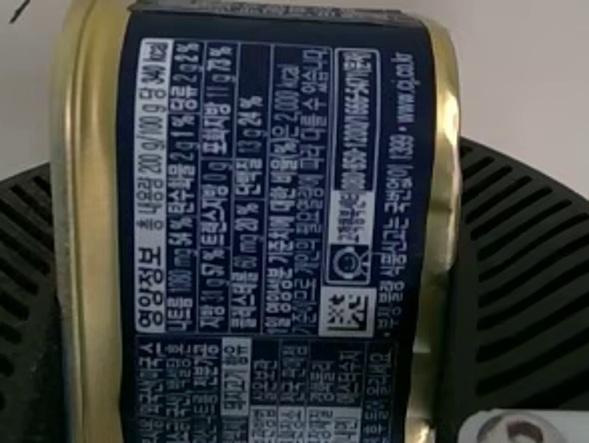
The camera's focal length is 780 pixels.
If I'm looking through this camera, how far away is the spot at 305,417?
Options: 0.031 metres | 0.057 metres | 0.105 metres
0.105 metres
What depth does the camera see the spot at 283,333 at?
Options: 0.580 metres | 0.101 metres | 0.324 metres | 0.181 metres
0.101 metres
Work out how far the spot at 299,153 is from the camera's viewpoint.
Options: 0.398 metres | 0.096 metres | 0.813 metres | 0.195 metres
0.096 metres
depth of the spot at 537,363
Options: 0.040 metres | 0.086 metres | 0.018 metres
0.086 metres
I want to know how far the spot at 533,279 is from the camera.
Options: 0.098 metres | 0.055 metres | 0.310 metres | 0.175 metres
0.098 metres
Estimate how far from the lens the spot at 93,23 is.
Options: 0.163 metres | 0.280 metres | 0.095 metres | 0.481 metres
0.095 metres
